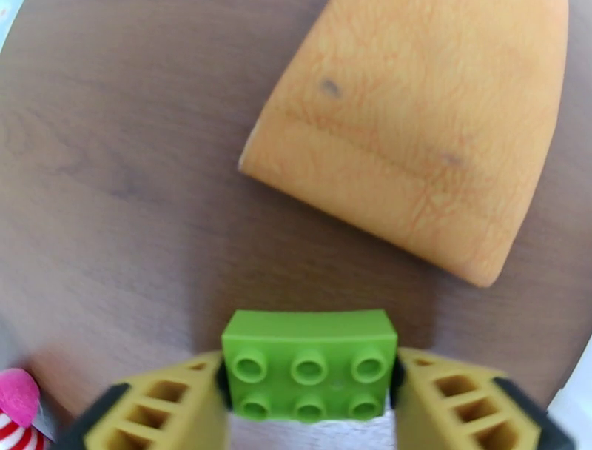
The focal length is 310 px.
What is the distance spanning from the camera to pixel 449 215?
3.16 inches

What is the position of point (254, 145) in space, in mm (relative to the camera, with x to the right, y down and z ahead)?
(-12, -18, 79)

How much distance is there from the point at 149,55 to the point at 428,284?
4.76 inches

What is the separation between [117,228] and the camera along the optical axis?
0.303 ft

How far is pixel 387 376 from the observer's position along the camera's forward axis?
75 mm

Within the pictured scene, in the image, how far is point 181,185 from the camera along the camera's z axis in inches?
3.55

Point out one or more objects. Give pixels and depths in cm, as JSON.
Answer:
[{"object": "lime green studded plastic brick", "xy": [306, 337], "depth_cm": 7.7}]

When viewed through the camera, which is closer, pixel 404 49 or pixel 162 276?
pixel 404 49

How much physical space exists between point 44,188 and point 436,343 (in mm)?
163

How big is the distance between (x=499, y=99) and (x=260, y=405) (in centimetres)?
11.2

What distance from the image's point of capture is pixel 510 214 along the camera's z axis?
0.079 m

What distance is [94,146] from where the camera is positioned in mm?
89

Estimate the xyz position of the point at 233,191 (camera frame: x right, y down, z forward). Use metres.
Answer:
(-0.020, -0.007, 0.090)

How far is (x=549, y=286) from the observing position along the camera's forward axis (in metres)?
0.092

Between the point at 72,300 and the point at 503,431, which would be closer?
the point at 503,431

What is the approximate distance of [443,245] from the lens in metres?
0.083

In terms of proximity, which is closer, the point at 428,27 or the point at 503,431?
the point at 503,431

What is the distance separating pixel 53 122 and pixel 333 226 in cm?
11.7
